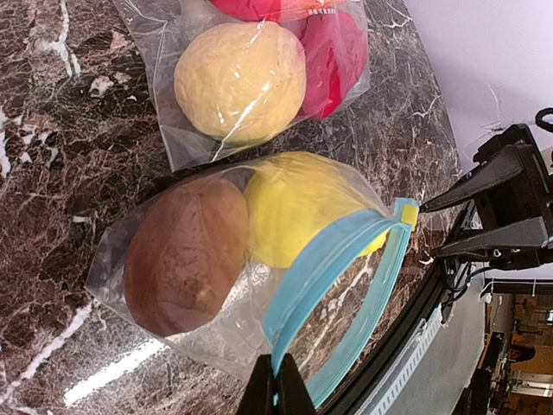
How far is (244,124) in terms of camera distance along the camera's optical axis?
14.9cm

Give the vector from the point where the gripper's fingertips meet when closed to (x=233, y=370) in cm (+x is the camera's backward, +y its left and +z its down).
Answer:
(-10.2, 2.8, 6.4)

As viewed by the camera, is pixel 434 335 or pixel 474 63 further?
pixel 474 63

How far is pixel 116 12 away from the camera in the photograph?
155mm

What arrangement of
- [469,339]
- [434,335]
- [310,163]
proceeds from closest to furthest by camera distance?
[310,163] → [434,335] → [469,339]

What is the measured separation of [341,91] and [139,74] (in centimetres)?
14.1

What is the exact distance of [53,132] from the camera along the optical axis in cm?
13.5

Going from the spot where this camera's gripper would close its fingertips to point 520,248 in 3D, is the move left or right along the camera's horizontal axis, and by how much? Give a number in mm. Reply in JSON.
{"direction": "right", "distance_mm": 157}

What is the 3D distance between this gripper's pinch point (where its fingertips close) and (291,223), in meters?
0.08

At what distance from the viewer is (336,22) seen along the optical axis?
0.17 meters

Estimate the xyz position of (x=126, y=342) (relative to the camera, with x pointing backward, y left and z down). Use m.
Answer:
(-0.153, 0.086, 0.081)

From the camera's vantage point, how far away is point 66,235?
138mm

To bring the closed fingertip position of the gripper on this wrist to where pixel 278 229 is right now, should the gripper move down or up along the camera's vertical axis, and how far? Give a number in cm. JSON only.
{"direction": "up", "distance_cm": 4.3}

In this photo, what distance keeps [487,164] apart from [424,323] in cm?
31.8

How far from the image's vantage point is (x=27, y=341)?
11.6 cm

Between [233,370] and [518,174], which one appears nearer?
[518,174]

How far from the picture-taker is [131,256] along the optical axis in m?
0.12

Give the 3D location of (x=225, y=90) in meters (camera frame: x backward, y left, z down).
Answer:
(-0.138, 0.021, -0.059)

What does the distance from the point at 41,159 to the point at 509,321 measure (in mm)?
5555

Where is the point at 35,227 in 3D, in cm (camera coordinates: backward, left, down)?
(-12.7, 12.8, 1.0)

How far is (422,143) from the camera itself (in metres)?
0.41

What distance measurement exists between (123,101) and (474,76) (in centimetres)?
66.0

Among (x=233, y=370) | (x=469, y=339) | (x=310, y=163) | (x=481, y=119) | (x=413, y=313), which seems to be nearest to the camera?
(x=310, y=163)

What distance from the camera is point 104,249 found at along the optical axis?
152 mm

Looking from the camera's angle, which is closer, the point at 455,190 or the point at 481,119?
the point at 455,190

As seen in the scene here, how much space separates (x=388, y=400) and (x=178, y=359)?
0.32m

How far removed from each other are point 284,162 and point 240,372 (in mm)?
153
